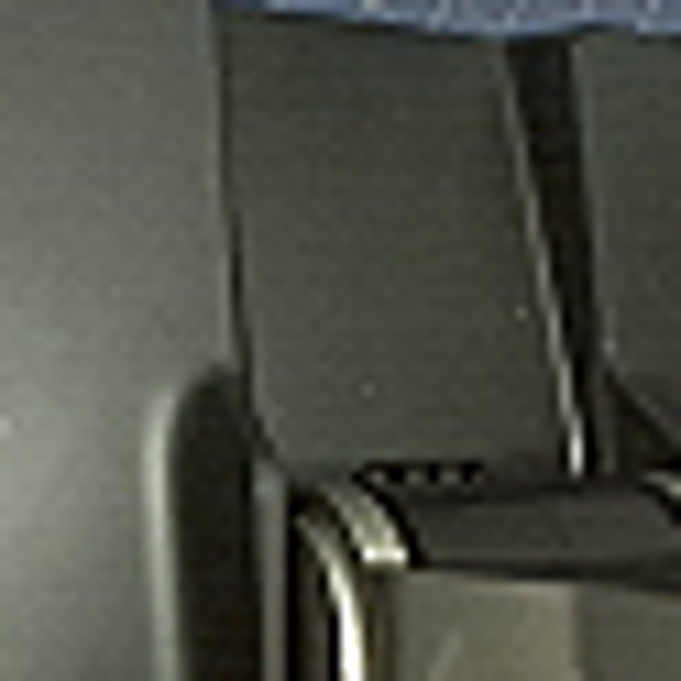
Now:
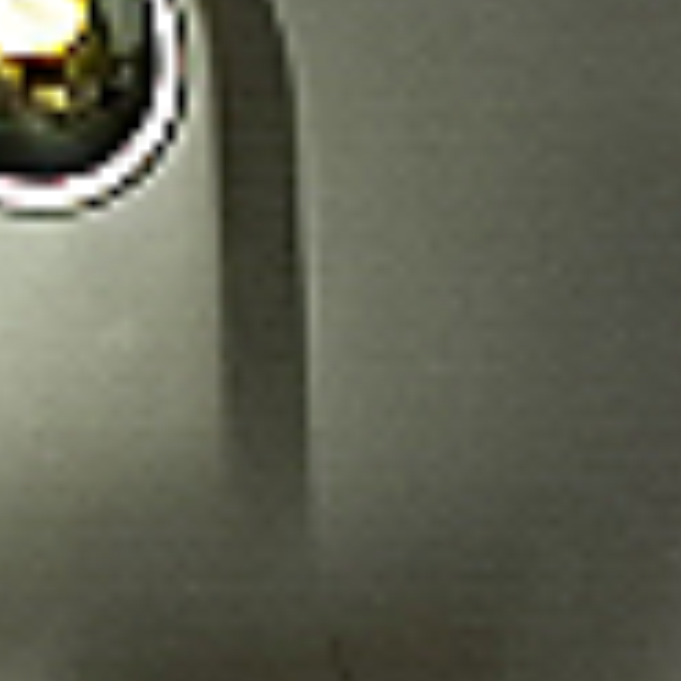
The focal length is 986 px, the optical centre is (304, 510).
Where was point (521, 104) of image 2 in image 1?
[51, 67]
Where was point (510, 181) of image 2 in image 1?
[44, 103]
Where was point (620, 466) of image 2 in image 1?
[103, 243]
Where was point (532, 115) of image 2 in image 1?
[57, 73]
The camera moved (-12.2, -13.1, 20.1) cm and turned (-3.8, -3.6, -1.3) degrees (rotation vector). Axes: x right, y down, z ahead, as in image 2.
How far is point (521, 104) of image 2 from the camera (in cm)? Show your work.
Match in image 1: (51, 67)
Lens distortion: small
With the camera's turn undone = (51, 67) rotated by (3.8, 3.6, 1.3) degrees = (120, -12)
Parallax in x = 120 - 521 = -401 px
Pixels from centre = 120 - 304 = -184 px
Depth = (focal length * move right - pixels from centre * move ahead) / parallax = (986 * (-12.2) - (-184) * 20.1) / (-401) = (-12029.2 - (-3698.4)) / (-401) = -8330.8 / (-401) = 20.8 cm
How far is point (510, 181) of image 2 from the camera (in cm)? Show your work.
Match in image 1: (44, 103)
Lens distortion: small
With the camera's turn undone = (44, 103) rotated by (3.8, 3.6, 1.3) degrees = (113, 25)
Parallax in x = 113 - 510 = -397 px
Pixels from centre = 113 - 304 = -191 px
Depth = (focal length * move right - pixels from centre * move ahead) / parallax = (986 * (-12.2) - (-191) * 20.1) / (-397) = (-12029.2 - (-3839.1)) / (-397) = -8190.1 / (-397) = 20.6 cm
